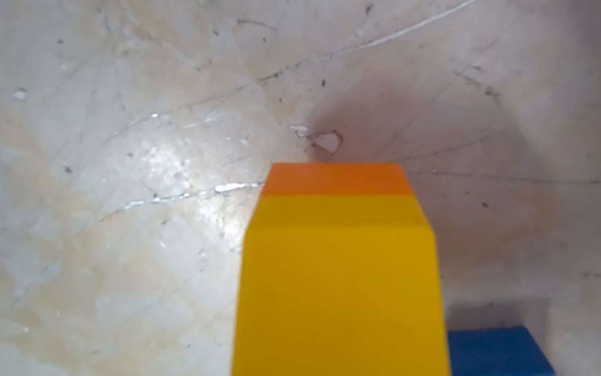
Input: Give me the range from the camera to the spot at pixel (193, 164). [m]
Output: 0.110
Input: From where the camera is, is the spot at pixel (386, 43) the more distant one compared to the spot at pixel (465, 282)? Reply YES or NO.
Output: NO
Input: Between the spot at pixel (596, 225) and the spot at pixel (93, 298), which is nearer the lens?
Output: spot at pixel (596, 225)
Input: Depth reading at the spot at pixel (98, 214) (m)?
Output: 0.118
